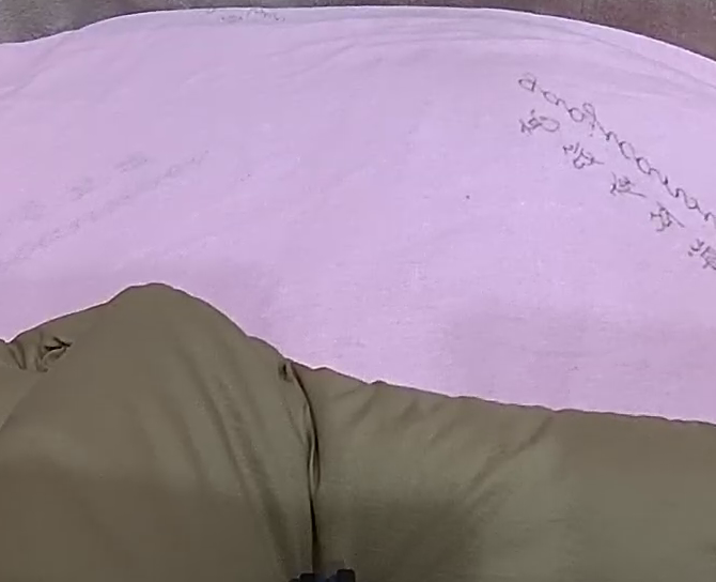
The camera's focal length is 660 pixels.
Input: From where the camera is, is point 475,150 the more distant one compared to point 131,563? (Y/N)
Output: Y
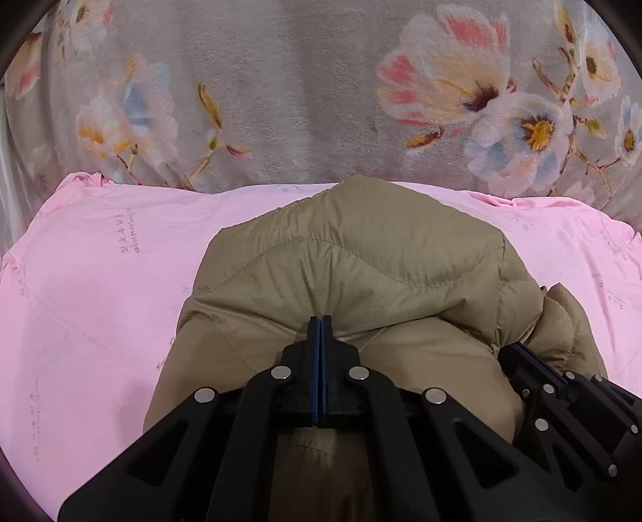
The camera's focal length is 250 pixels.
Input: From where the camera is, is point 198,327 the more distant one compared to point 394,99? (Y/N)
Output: N
